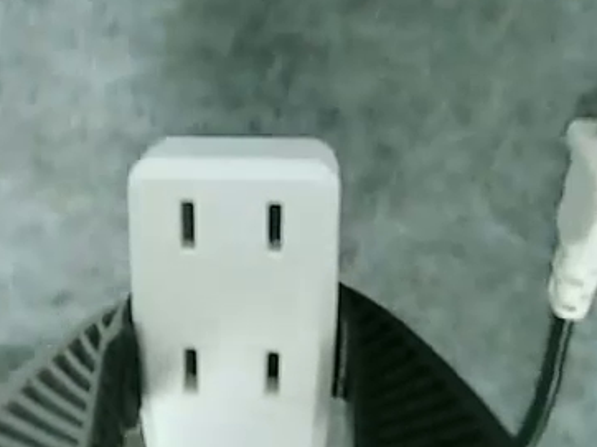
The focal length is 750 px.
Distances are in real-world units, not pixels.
distance from the spot at pixel x=79, y=28 to the spot at pixel x=261, y=23: 2.9 cm
distance from the spot at pixel x=282, y=71 to the spot at pixel x=281, y=213: 2.8 cm
distance from the spot at pixel x=492, y=195 to the spot at pixel x=470, y=159: 0.9 cm
depth to the spot at pixel x=261, y=23: 11.6 cm
the spot at pixel x=470, y=159 depth (from camera): 13.1 cm
range to the spot at pixel x=282, y=71: 12.1 cm
